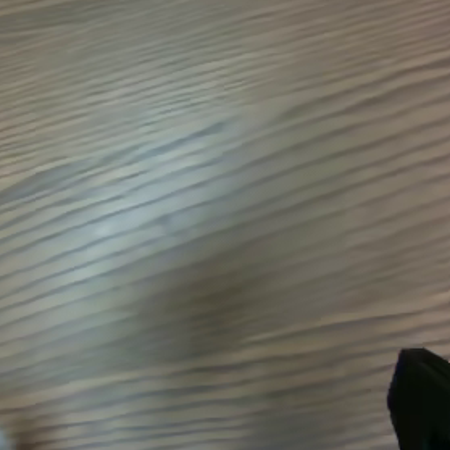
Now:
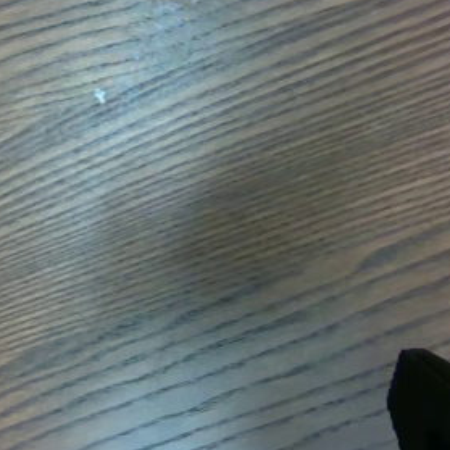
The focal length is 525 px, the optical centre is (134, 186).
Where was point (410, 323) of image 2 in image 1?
out of view
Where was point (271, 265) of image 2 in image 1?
out of view
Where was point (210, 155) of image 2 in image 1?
out of view
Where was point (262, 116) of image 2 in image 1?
out of view
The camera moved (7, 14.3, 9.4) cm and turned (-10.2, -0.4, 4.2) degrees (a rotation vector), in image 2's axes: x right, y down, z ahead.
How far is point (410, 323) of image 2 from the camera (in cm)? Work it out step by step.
In image 1: out of view, so can't triangulate
Depth by eye: about 20.8 cm
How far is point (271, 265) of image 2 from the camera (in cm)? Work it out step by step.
In image 1: out of view, so can't triangulate
Depth by eye: about 21.1 cm
